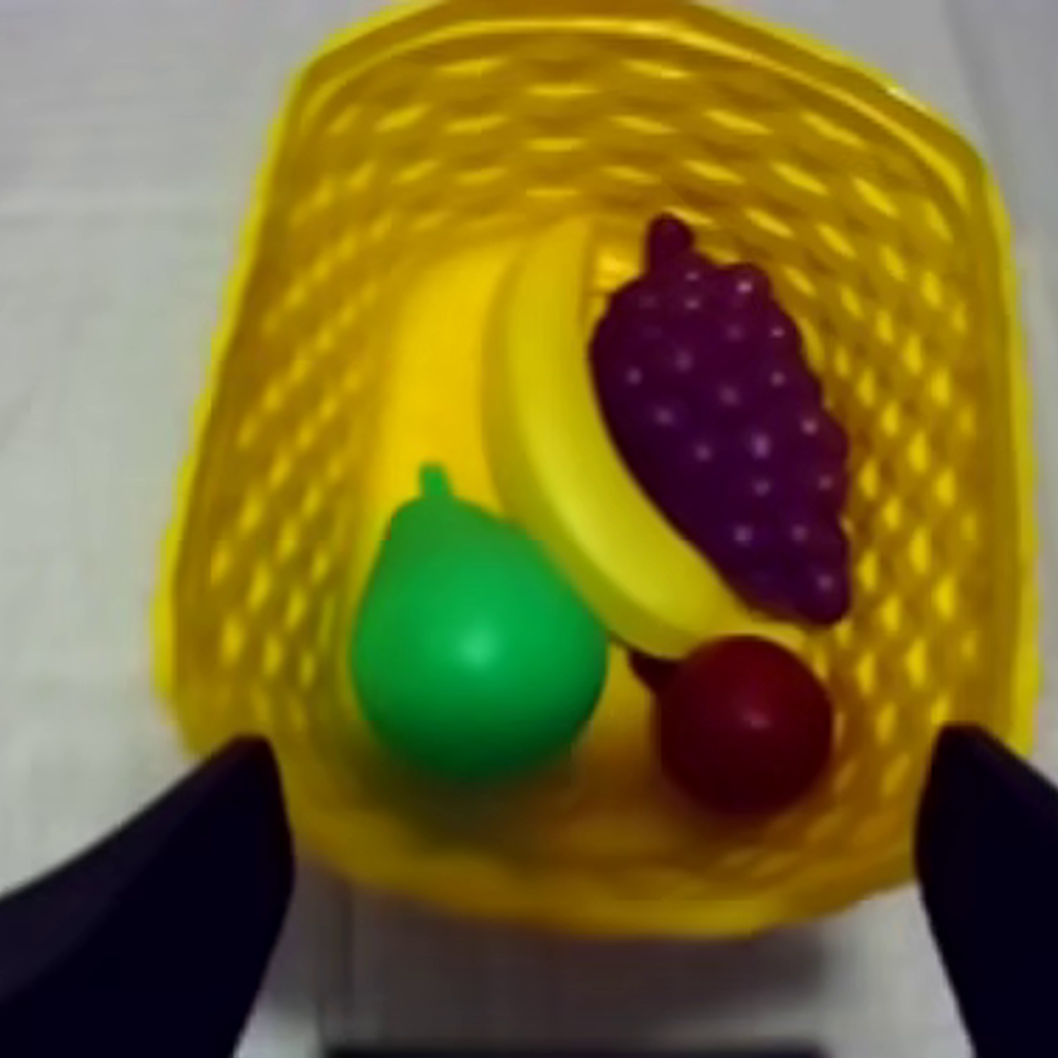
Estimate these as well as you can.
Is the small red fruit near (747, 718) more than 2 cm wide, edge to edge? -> Yep.
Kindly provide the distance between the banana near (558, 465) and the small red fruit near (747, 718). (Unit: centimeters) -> roughly 8.8 cm
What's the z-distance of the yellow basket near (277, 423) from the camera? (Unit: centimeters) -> 24.4 cm, roughly.
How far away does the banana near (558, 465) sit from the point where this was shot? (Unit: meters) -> Depth: 0.294 m.
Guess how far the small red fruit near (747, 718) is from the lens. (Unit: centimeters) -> Depth: 25.2 cm.
